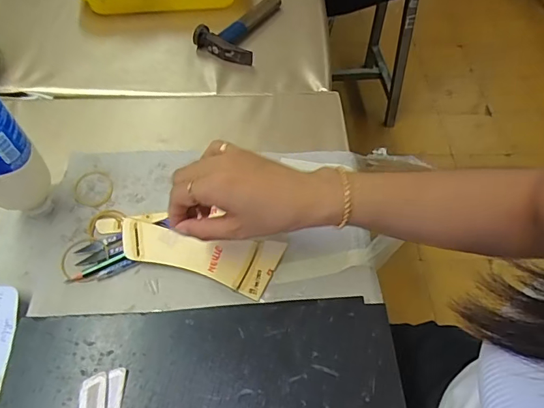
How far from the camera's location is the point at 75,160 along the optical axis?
1.634ft

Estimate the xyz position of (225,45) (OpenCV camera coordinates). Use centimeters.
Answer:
(-6.4, -21.6, 59.6)

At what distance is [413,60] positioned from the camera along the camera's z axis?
5.228ft

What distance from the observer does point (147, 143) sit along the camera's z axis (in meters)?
0.519

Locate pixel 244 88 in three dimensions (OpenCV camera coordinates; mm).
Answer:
(-37, -156, 590)

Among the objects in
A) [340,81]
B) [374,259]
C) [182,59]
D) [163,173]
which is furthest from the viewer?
[340,81]

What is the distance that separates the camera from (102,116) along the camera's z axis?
0.539 m

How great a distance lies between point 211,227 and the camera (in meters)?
0.359

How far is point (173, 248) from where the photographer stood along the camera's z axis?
43.0 cm

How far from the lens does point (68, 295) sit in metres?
0.412

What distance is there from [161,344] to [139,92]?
14.07 inches

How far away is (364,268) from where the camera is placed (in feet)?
1.438

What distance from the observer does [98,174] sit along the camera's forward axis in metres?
0.489

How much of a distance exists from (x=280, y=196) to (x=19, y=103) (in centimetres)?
40.1

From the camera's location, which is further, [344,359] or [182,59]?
[182,59]

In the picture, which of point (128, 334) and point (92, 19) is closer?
point (128, 334)

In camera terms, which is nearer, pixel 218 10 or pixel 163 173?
pixel 163 173

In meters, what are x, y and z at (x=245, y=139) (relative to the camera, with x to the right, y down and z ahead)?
(-0.033, -0.081, 0.552)

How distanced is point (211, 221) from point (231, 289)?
0.091 meters

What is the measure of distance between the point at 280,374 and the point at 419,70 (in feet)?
4.933

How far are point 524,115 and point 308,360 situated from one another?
4.958ft

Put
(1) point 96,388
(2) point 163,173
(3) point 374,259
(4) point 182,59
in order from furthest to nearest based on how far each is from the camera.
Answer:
(4) point 182,59 > (2) point 163,173 > (3) point 374,259 > (1) point 96,388

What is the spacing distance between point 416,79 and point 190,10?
1.149 meters
